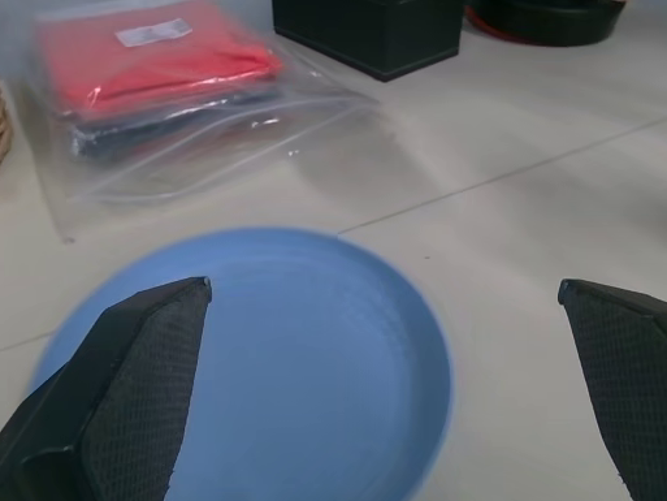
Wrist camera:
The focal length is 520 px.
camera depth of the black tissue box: 49.3 cm.
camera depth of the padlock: Padlock not found.
